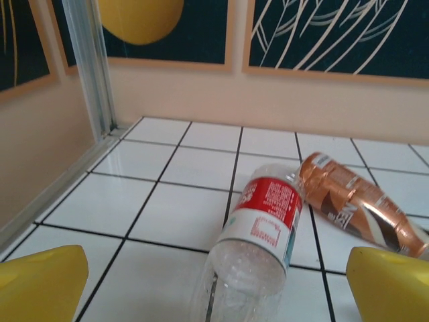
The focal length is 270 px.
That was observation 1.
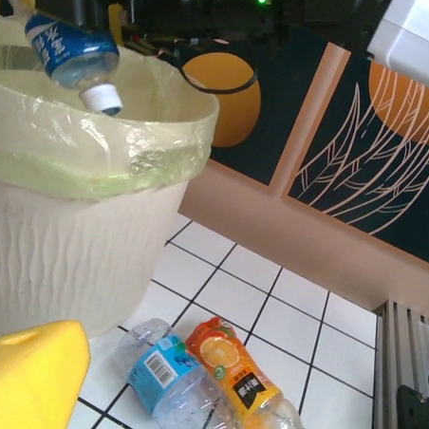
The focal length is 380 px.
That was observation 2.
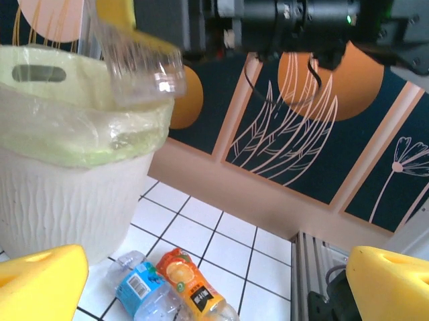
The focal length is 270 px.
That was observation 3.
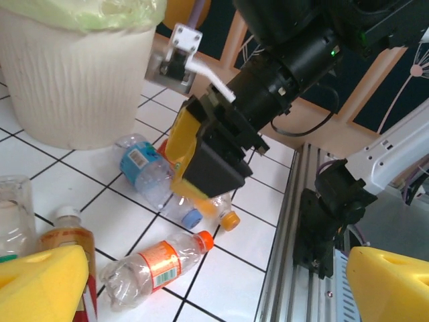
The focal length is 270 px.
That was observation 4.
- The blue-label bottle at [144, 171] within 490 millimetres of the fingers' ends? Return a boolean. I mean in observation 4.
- true
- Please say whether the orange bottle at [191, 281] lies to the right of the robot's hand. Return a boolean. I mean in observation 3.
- false
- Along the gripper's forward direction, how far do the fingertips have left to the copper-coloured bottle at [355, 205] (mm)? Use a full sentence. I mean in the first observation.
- The approach-axis offset between the TCP and the copper-coloured bottle at [355, 205] is 151 millimetres.
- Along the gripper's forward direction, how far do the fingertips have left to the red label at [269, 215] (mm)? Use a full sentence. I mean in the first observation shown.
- Along the gripper's pointing direction, the red label at [269, 215] lies ahead of the fingertips by 111 millimetres.
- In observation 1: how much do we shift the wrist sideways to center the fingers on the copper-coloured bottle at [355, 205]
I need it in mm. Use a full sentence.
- In the left-right direction, the copper-coloured bottle at [355, 205] is displaced from the claw by 141 millimetres right.
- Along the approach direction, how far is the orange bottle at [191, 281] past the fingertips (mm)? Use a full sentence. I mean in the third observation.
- The gripper's remaining advance to be level with the orange bottle at [191, 281] is 231 millimetres.
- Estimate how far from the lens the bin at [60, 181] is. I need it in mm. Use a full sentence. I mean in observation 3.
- The distance between the lens and the bin at [60, 181] is 333 millimetres.
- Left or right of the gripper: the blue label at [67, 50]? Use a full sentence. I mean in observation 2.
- To reach the blue label at [67, 50], the hand has to go left.
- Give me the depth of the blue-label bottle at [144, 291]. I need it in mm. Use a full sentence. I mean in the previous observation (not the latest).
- The blue-label bottle at [144, 291] appears at a camera distance of 382 millimetres.
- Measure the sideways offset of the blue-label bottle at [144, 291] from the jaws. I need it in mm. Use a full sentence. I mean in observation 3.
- Measured left/right from the fingertips, the blue-label bottle at [144, 291] sits 102 millimetres left.
